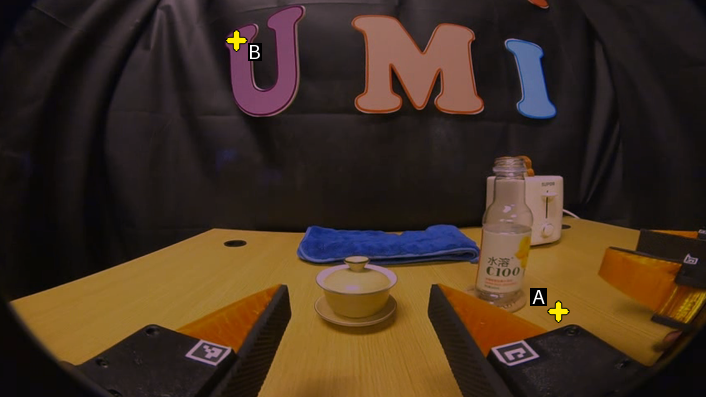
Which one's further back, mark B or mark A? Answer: Mark B
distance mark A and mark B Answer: 95.9 cm
